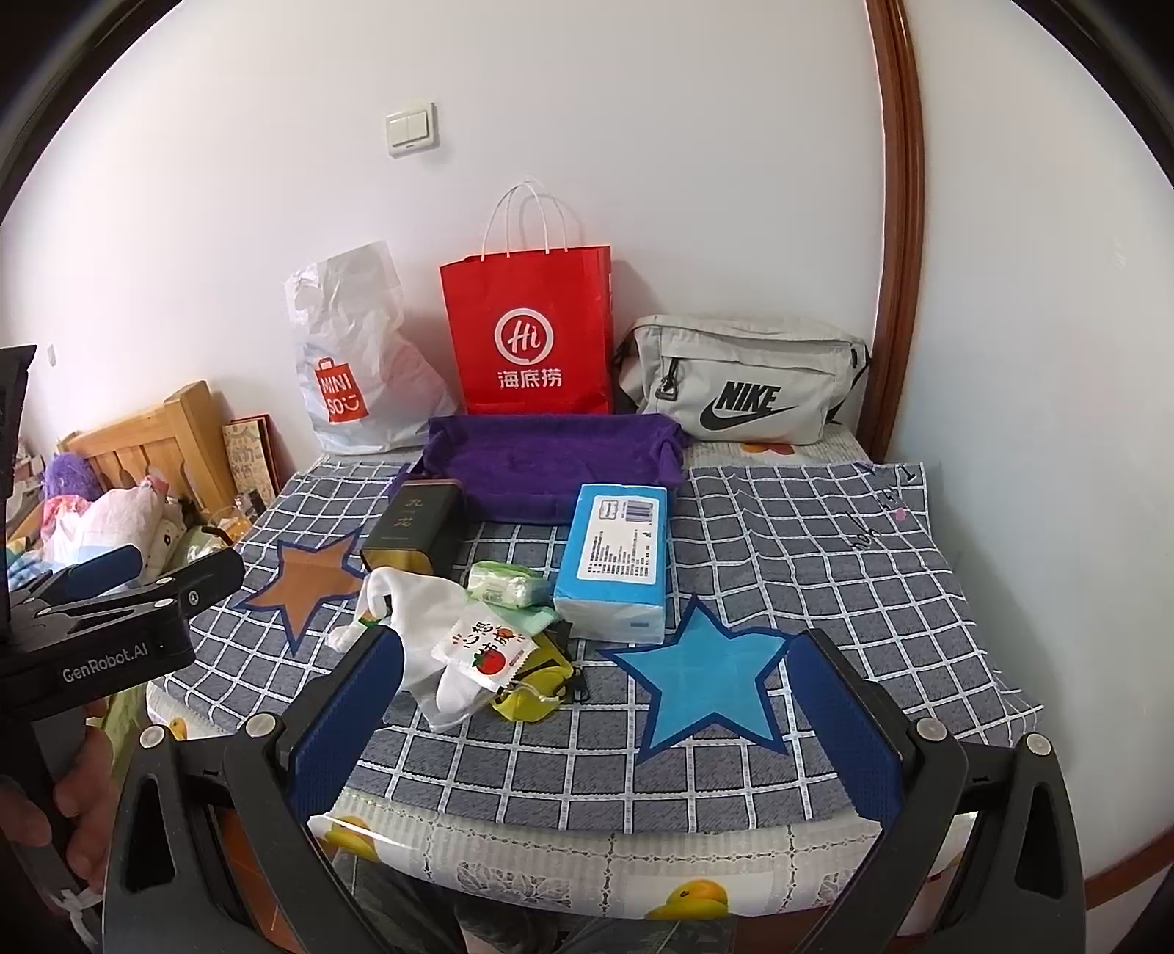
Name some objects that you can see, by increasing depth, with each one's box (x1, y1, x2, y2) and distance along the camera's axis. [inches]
yellow pouch: [492, 633, 575, 722]; 12.4 in
white cloth: [327, 567, 492, 729]; 12.9 in
blue white box: [553, 484, 668, 644]; 14.2 in
dark green box: [360, 479, 467, 577]; 16.4 in
white plastic bag: [285, 241, 456, 454]; 22.6 in
beige Nike bag: [619, 315, 869, 445]; 23.5 in
red paper bag: [440, 182, 613, 414]; 23.7 in
purple towel: [415, 414, 688, 525]; 23.7 in

